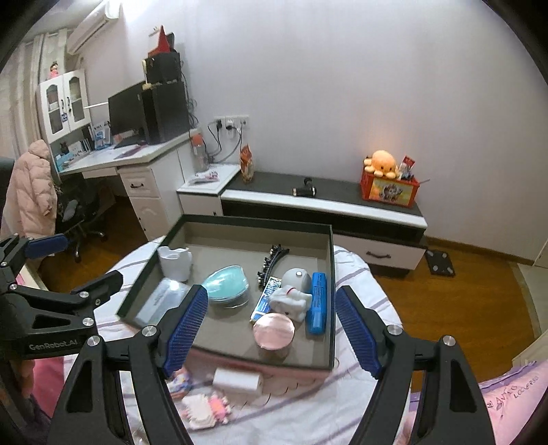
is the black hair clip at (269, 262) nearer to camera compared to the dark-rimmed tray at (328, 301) no
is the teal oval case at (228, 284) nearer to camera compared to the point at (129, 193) yes
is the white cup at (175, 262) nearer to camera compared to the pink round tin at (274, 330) no
